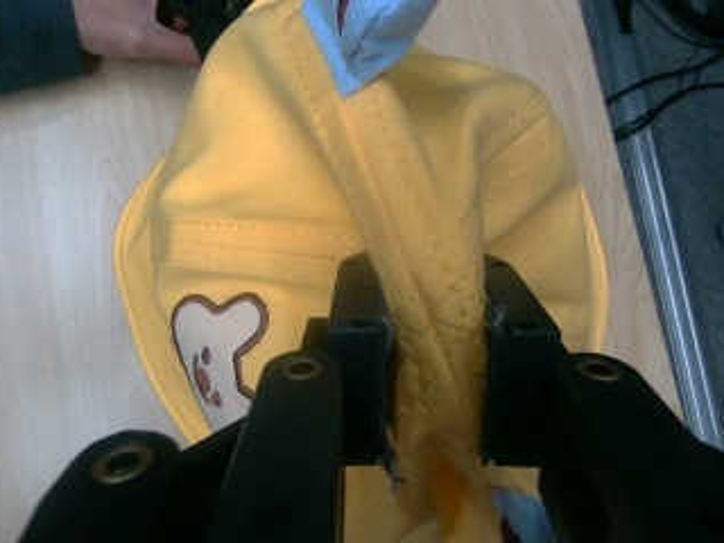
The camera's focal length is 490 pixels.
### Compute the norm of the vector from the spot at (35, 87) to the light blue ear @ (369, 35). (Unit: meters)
around 0.402 meters

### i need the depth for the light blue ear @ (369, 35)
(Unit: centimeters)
around 8.2 centimeters

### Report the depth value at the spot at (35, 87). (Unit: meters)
around 0.379 meters

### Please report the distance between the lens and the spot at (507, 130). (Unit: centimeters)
around 13.0 centimeters

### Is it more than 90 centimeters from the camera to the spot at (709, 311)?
yes

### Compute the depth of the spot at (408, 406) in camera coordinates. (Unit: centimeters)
around 8.6 centimeters

